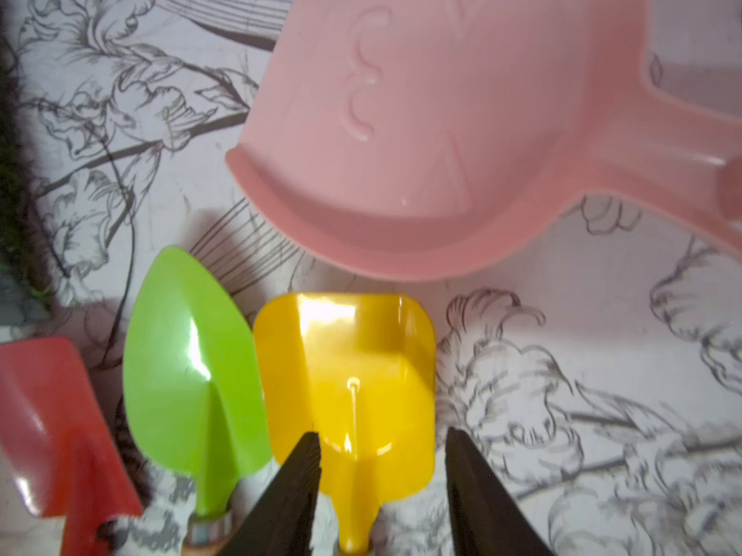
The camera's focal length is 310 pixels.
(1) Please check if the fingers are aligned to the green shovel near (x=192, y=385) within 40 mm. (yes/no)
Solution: no
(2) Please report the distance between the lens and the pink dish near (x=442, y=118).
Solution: Roughly 125 mm from the viewpoint.
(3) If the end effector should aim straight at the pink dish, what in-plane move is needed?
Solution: Adjust 22 mm right and 83 mm up.
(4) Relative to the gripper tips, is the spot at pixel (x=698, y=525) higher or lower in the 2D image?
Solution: In the 2D image, the spot at pixel (x=698, y=525) appears lower than the gripper tips.
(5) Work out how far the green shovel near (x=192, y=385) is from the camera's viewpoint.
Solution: Close to 139 mm.
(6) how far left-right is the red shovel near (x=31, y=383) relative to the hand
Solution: Around 165 mm left.
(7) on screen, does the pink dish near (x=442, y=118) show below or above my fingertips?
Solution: The pink dish near (x=442, y=118) appears above the fingertips in the image.
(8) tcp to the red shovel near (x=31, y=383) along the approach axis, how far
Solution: 44 mm or so.
